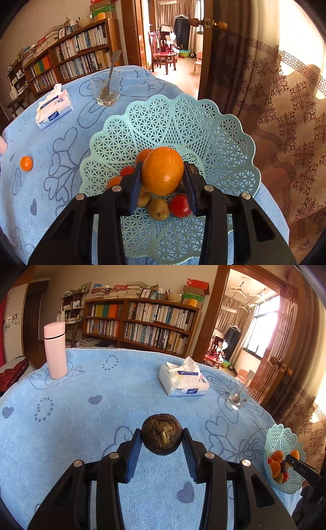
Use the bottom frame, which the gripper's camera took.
Please estimate how far the dark brown round fruit located at (162, 434) lies from the spoon located at (237, 397).
[A] 201 millimeters
[B] 337 millimeters
[C] 565 millimeters
Answer: B
Please estimate how far the tissue pack located at (183, 381) lies from the blue tablecloth located at (82, 407).
[A] 244 millimeters
[B] 418 millimeters
Answer: A
Please estimate how far point (97, 440) lies from point (135, 296).
[A] 1420 millimeters
[B] 851 millimeters
[C] 510 millimeters
Answer: A
Please estimate how far point (212, 369) lies from point (76, 372).
[A] 504 millimeters
[B] 866 millimeters
[C] 170 millimeters
[D] 293 millimeters
Answer: A
Please estimate how far point (76, 337) lies from point (67, 425).
[A] 14435 millimeters
[B] 7501 millimeters
[C] 2026 millimeters
[D] 3898 millimeters
Answer: C
Work out which of the dark brown round fruit located at (162, 434) and the tissue pack located at (183, 381) is closer to the camera.
[A] the tissue pack
[B] the dark brown round fruit
Answer: B
